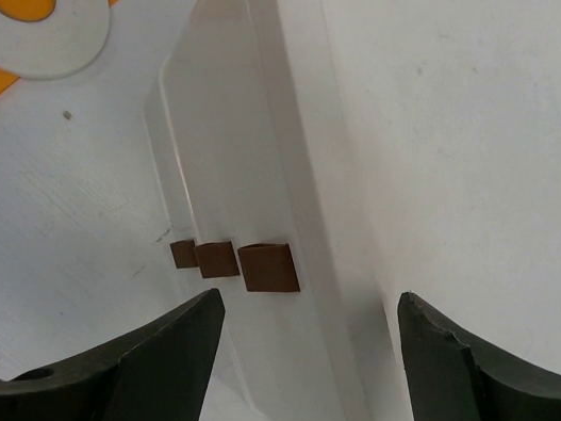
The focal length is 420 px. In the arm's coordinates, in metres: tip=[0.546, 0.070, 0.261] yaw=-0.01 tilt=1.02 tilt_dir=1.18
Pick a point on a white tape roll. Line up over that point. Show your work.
White tape roll: pixel (58, 45)
Where the gripper would land: (174, 277)
Gap right in the image: about -0.088 m
Gap up in the image: about 0.169 m
Image right, in the arm's axes = (cos(yaw), sin(yaw)) = (cos(-0.01), sin(-0.01)) = (1.000, -0.010)
Image up, in the arm's axes = (-sin(yaw), cos(yaw)) = (0.010, 1.000)
Move = gap right * image right + gap up * image up = -0.088 * (1.000, -0.010) + 0.169 * (0.010, 1.000) = (-0.086, 0.170) m
Target = tip + move = (0.546, 0.070) + (-0.086, 0.170) = (0.460, 0.240) m
Length of the move = sqrt((-0.086)^2 + 0.170^2) = 0.191 m
Lined up before the move (within 0.02 m)? 0.191 >= 0.02, so no
